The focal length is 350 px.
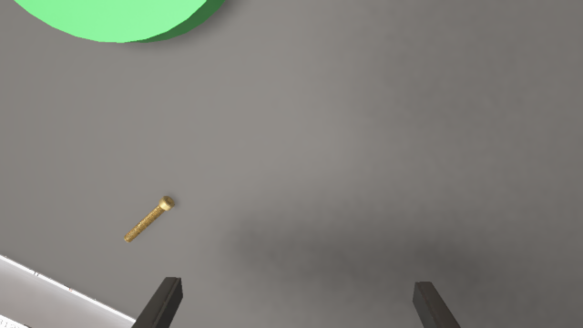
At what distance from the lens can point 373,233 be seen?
0.19 m

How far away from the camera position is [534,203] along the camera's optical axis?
0.18 m

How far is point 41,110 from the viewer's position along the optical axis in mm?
177

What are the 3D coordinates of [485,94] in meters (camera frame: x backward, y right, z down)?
(-0.166, 0.093, -0.033)

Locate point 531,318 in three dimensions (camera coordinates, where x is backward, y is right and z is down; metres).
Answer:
(-0.207, 0.143, 0.092)

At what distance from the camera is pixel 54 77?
0.562 feet

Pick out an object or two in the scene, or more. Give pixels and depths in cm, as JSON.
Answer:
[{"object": "bolt", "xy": [150, 218], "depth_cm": 18.8}]

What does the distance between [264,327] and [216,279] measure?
0.04m

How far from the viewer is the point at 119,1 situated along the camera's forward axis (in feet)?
0.45

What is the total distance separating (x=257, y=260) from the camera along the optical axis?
0.20 m

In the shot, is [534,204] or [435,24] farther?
[534,204]

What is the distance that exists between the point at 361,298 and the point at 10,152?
0.21 metres

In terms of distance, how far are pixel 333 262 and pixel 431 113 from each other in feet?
0.32

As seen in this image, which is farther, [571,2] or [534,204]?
[534,204]

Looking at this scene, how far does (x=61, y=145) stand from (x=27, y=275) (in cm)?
8.7

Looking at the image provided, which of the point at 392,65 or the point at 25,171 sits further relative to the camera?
the point at 25,171

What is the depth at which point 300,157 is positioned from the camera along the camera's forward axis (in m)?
0.18

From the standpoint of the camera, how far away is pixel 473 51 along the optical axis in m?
0.16
